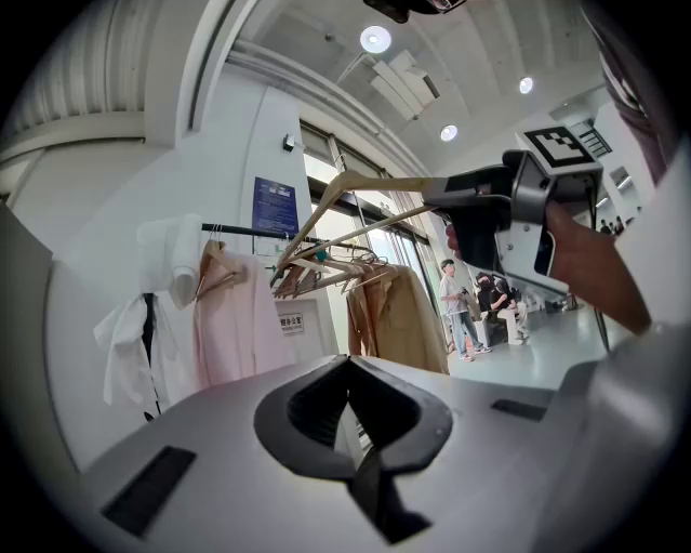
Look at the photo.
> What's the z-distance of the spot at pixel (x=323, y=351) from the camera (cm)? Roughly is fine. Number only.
88
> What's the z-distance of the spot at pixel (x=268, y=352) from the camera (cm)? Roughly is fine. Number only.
27
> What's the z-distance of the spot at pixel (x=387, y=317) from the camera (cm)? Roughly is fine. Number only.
75
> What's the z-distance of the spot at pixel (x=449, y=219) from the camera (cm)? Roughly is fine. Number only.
16
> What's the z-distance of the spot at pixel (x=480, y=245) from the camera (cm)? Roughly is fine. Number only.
14
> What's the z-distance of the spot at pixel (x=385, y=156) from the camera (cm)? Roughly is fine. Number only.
361
